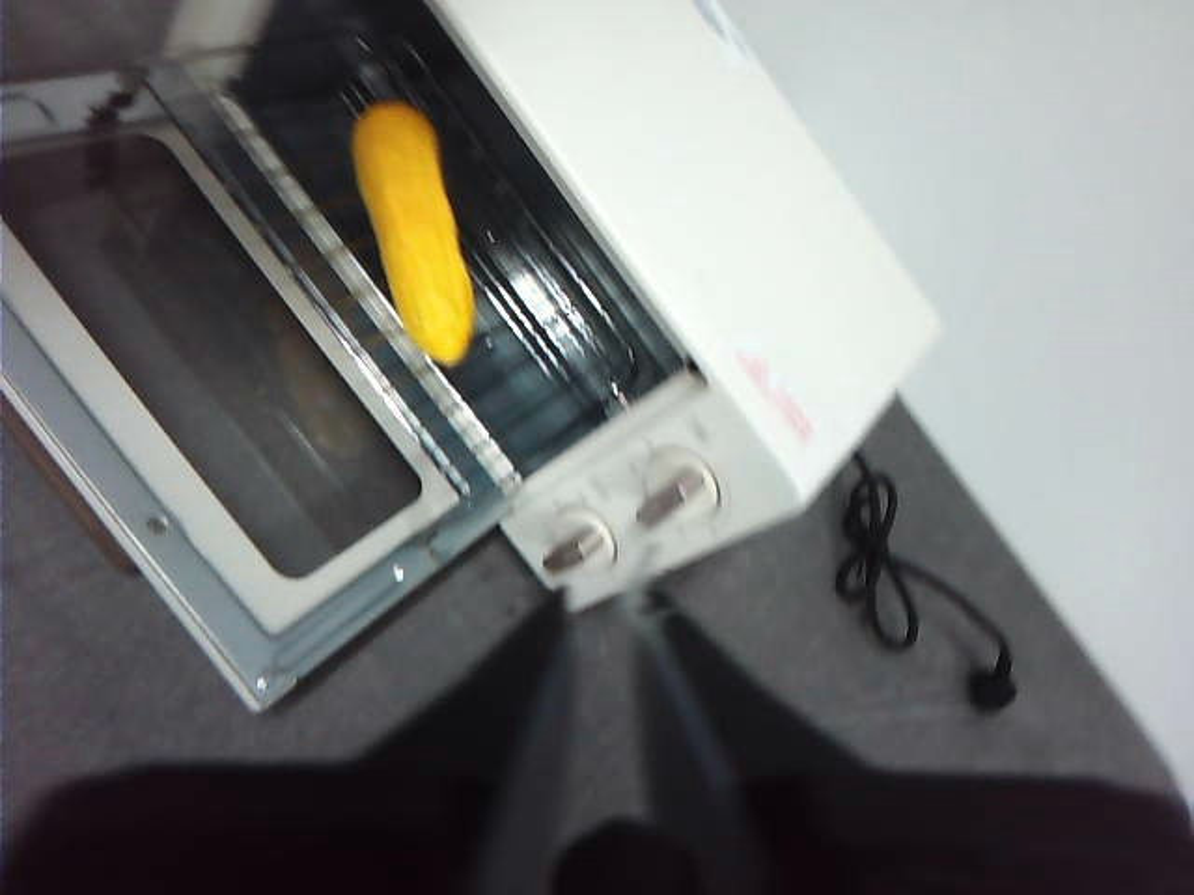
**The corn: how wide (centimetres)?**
3.8

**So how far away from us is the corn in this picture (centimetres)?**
39.3

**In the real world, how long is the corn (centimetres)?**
12.9

